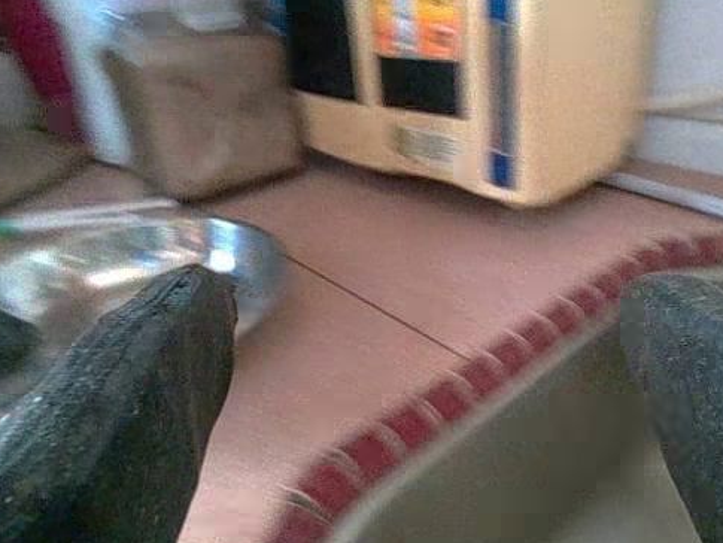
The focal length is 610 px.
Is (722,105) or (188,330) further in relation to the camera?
(722,105)

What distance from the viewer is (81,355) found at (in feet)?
0.232

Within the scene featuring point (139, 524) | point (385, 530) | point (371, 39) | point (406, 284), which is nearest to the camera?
point (139, 524)

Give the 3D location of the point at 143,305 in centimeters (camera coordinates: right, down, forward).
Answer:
(-2.9, 0.4, 8.1)

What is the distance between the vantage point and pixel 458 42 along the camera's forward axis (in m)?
0.319

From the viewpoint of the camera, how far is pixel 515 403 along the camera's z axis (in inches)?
10.06

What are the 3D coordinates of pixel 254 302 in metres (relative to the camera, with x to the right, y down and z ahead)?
(-0.049, 0.014, 0.275)

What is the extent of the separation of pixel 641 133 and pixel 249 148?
289mm

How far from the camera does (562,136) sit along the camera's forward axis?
327mm

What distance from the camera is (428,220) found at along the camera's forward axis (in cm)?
38.1

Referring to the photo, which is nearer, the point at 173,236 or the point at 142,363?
the point at 142,363

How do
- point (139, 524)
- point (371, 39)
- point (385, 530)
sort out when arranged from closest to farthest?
point (139, 524), point (385, 530), point (371, 39)

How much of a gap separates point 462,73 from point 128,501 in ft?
0.995

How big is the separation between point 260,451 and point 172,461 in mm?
156

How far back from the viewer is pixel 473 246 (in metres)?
0.342

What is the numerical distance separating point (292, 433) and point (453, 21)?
0.228 meters

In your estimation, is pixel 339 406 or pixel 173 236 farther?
pixel 173 236

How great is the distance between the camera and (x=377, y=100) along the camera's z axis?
0.386 m

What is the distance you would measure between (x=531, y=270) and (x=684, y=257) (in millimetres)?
88

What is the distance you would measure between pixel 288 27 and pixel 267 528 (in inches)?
14.11

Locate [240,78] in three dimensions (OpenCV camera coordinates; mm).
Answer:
(-84, -135, 419)

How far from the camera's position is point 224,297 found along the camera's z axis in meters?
0.097

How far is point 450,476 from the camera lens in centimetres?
23.6
